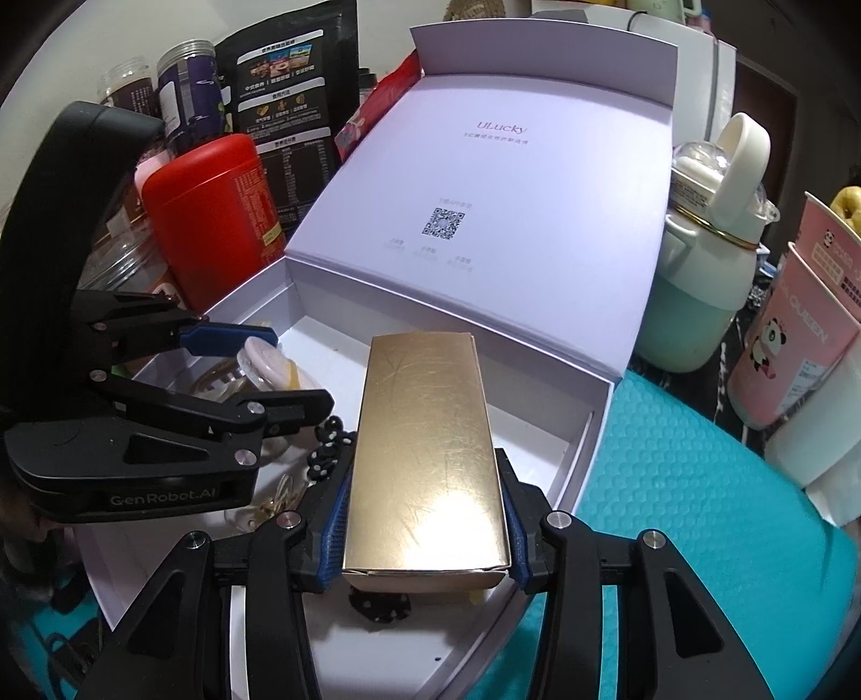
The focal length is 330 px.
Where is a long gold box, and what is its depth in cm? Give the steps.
Position in the image: (425, 431)
Opposite edges: (353, 462), (496, 462)
Apparent size = 496 - 353 = 143 px
Real size ≈ 4.1 cm
Depth = focal length * real size / apparent size = 330 * 4.1 / 143 = 9.5 cm
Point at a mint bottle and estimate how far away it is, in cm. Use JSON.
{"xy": [700, 280], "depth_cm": 13.9}
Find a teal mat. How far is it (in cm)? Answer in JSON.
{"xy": [673, 512], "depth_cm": 12.8}
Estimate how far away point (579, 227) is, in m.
0.141
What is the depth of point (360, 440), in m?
0.097
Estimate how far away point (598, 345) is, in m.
0.128
